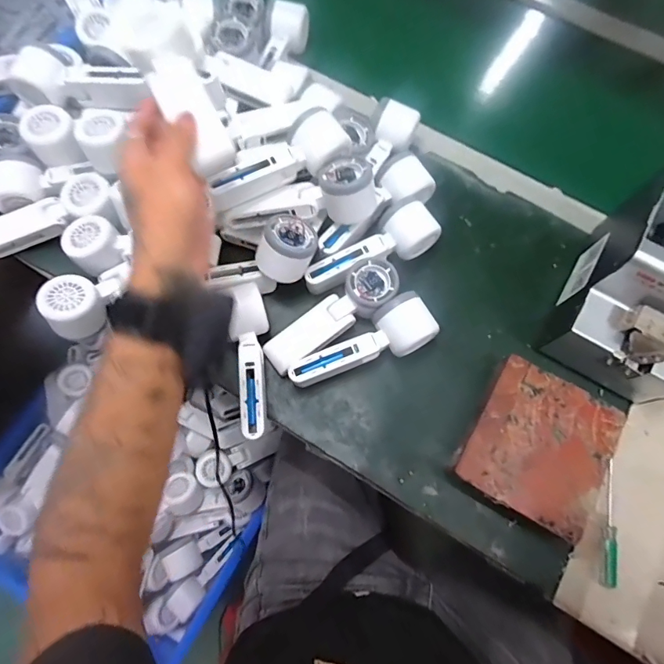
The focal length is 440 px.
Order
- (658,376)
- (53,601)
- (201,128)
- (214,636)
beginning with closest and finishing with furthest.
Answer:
(53,601) < (201,128) < (658,376) < (214,636)

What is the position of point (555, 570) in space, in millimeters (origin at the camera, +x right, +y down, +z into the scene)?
(224, 239, 442)

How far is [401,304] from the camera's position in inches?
18.63

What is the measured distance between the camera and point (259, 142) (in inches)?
19.75

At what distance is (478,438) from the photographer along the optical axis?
0.443 metres

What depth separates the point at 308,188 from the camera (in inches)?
19.47

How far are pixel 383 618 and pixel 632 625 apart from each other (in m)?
0.259

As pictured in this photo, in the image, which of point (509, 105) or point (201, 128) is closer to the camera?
point (201, 128)

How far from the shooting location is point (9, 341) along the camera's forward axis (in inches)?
38.59

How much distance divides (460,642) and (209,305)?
497 mm

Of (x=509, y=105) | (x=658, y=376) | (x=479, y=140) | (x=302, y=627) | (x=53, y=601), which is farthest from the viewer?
(x=479, y=140)

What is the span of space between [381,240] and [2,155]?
0.454 meters

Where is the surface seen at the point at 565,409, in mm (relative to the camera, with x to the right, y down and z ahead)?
(239, 79, 451)

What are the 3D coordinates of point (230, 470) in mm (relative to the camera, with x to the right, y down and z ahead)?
(-167, 227, 724)

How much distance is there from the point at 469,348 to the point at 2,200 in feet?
1.852

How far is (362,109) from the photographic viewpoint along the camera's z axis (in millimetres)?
623

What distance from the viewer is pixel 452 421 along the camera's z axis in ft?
1.631

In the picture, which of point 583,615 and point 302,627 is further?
point 302,627

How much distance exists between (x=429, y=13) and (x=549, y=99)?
28.5 centimetres

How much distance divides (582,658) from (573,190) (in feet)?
2.739

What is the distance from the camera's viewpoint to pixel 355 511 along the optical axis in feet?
2.002

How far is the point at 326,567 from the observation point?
55.2 centimetres

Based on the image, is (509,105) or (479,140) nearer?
(509,105)
